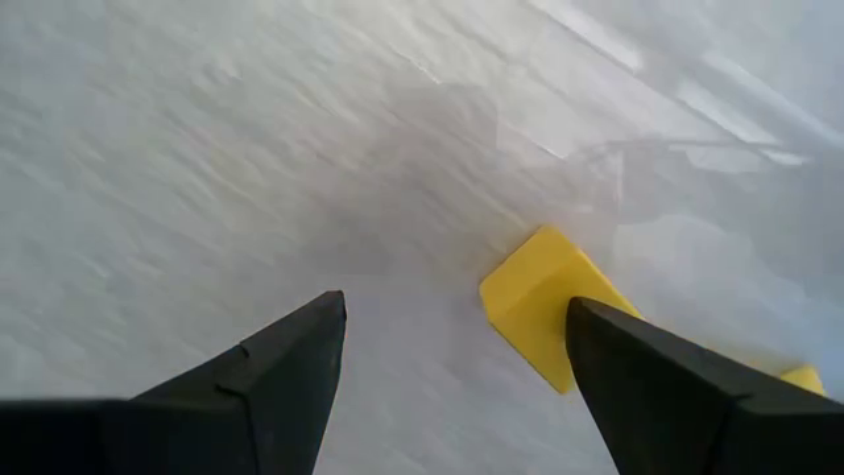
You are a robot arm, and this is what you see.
1. What is the two-direction offset between the gripper axis and the yellow block in centimeters? Roughly is fine. Positive means left and down.
-2, 0
